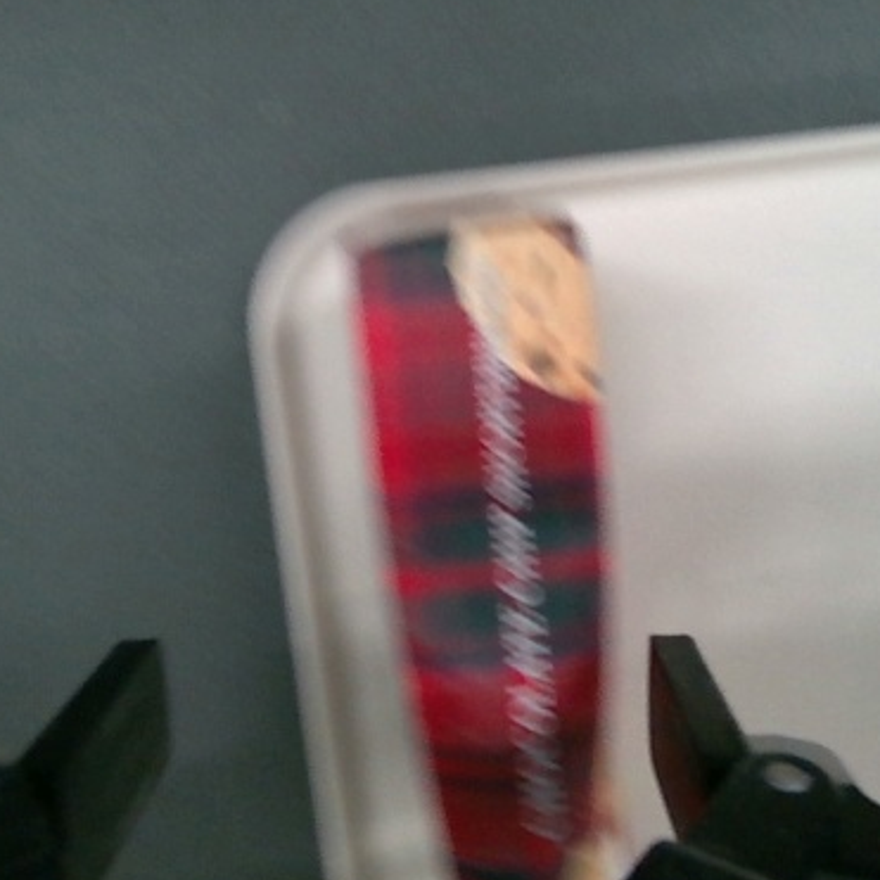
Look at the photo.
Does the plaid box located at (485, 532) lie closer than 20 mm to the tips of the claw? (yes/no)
no
